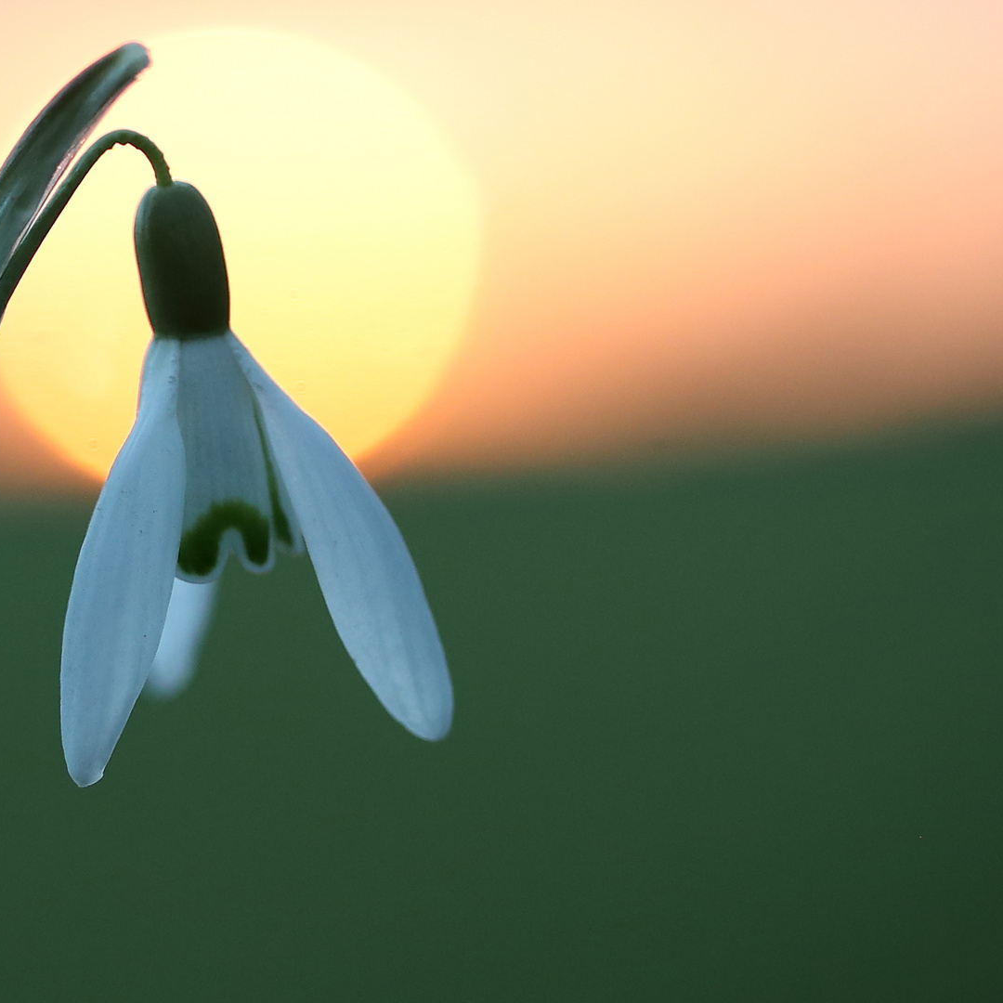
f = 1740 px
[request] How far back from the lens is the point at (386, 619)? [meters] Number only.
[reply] 0.087
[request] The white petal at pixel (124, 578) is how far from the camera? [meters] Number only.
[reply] 0.085
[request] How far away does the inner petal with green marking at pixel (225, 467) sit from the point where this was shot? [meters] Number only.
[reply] 0.092
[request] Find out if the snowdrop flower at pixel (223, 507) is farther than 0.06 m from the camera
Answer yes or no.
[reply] Yes.
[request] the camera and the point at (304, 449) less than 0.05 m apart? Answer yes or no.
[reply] No.
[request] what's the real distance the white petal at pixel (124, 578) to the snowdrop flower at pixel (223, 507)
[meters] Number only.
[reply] 0.010
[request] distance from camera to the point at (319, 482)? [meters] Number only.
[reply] 0.090
